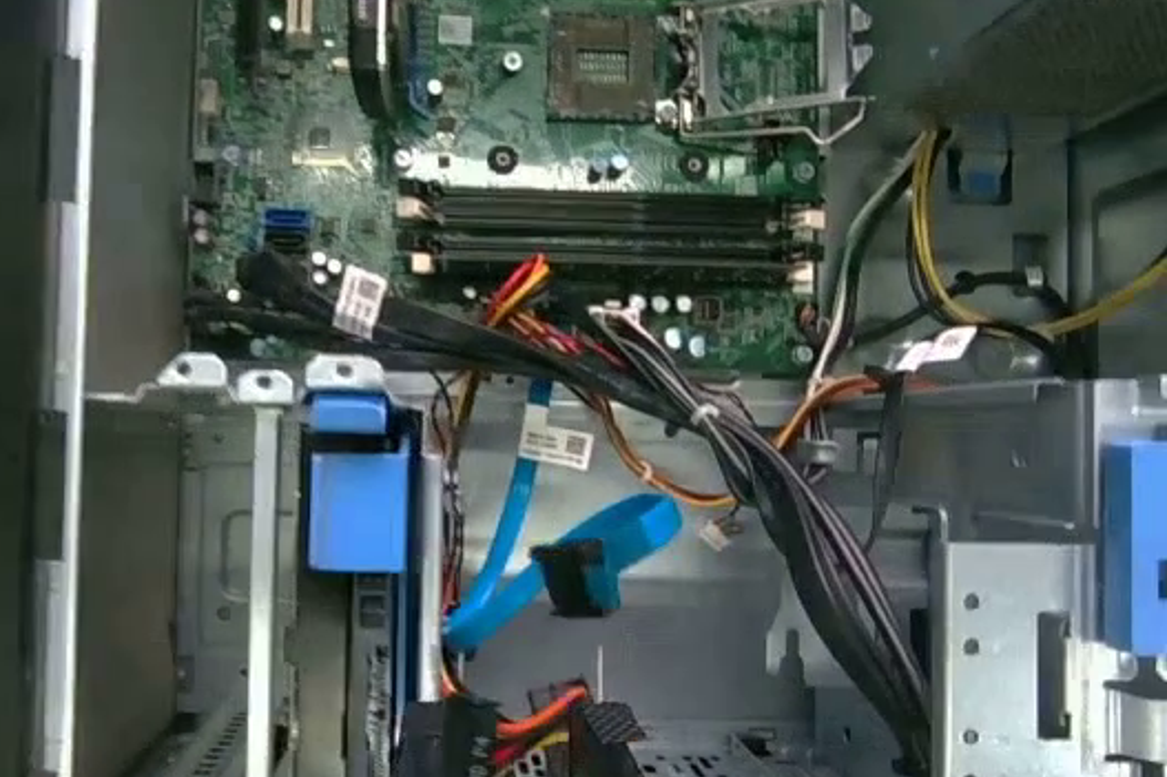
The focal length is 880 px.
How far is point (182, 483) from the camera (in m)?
0.348
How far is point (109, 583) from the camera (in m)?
0.264
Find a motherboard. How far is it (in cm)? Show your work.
Location: (472, 69)
Opposite edges: (198, 94), (837, 122)
Apparent span = √((837 - 198)² + (122 - 94)²) = 640 px
Real span ≈ 24.3 cm
Depth = focal length · real span / apparent span = 880 · 24.3 / 640 = 33.4 cm
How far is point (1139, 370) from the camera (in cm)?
31.6
